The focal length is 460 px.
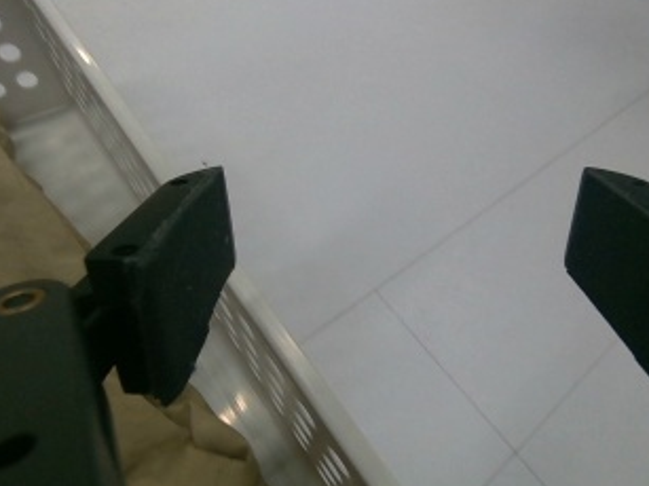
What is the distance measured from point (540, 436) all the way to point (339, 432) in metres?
0.122

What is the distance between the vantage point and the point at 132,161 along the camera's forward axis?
17.9 cm

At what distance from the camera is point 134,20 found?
1.011ft

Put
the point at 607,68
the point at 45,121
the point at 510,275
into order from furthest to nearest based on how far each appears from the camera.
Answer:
1. the point at 607,68
2. the point at 45,121
3. the point at 510,275

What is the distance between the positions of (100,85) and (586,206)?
0.156 meters

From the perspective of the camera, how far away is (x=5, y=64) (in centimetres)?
23.4

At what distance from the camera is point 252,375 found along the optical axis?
0.188 metres

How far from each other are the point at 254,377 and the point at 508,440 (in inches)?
4.27

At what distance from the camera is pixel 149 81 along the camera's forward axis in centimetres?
28.0

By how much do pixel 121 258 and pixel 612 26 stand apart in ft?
1.357

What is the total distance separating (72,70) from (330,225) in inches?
4.97

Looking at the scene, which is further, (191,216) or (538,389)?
(538,389)

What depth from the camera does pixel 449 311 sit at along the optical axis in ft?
0.701

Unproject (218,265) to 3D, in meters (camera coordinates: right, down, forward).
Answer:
(-0.022, 0.005, 0.102)

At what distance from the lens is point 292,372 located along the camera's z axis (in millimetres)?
117

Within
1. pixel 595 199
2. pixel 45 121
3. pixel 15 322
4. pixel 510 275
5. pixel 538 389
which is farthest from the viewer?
pixel 45 121

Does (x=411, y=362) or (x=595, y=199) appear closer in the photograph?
(x=595, y=199)

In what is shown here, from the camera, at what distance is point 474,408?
19.2 cm

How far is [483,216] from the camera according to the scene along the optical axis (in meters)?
0.243

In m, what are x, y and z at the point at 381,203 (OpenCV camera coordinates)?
(0.031, -0.021, 0.243)

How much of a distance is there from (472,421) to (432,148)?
153 millimetres

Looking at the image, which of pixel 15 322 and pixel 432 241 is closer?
pixel 15 322

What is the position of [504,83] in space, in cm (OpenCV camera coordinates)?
(12.3, -10.9, 30.0)
